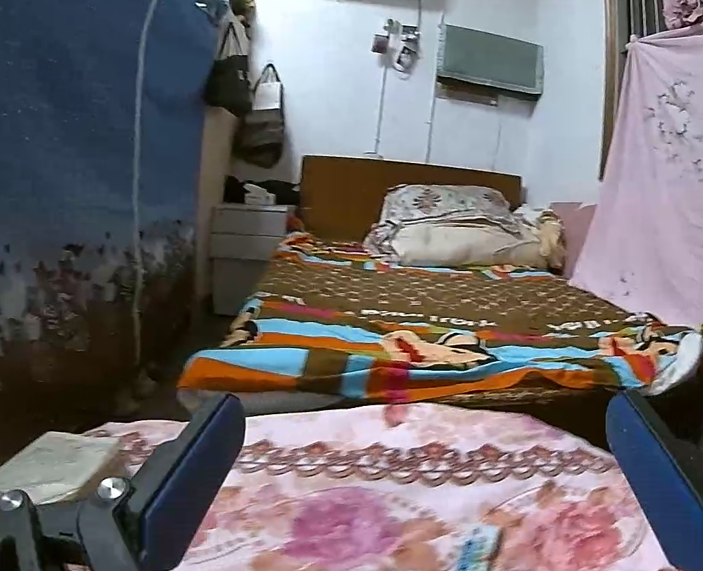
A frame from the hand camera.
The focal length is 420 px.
**Which of the patterned blanket at pixel [428, 335] or the pink floral tablecloth at pixel [360, 500] is the shorter distance from the camera?**
The pink floral tablecloth

**Which of pixel [143, 391] or pixel [563, 157] is the shorter distance from the camera?**
Pixel [143, 391]

**Which of pixel [357, 229] or pixel [188, 296] is the shorter distance from the camera?**
Pixel [188, 296]

